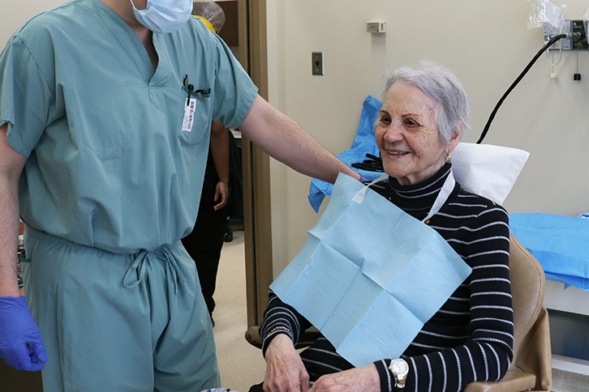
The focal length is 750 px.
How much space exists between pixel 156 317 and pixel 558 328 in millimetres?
1716

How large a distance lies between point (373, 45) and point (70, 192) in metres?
2.15

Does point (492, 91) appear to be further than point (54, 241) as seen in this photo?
Yes

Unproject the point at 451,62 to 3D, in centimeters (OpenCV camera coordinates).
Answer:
(67, -57, 320)

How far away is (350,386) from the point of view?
1.44 metres

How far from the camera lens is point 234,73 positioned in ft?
5.96

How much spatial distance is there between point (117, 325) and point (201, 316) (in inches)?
8.8

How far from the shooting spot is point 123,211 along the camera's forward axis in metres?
1.56

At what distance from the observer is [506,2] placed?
3.01 metres

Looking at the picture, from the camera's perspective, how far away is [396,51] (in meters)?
3.33

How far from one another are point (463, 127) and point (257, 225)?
6.99 feet

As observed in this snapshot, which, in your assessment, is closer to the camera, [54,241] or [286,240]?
[54,241]

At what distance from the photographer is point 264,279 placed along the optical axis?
3.74 m

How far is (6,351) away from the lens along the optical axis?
1.50 m

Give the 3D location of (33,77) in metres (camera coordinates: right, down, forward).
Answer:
(-0.53, -0.24, 1.50)

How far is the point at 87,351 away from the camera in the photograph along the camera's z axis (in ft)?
5.19

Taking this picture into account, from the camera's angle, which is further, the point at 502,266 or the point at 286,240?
the point at 286,240

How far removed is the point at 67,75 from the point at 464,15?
2.06 metres

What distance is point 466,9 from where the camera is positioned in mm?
3110

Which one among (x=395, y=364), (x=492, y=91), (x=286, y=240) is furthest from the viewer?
(x=286, y=240)

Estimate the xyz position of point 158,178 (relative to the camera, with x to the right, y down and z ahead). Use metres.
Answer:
(-0.29, -0.04, 1.59)

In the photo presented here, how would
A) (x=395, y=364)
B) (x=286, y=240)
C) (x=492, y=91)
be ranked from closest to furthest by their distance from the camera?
(x=395, y=364), (x=492, y=91), (x=286, y=240)

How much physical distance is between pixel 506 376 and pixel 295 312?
473mm
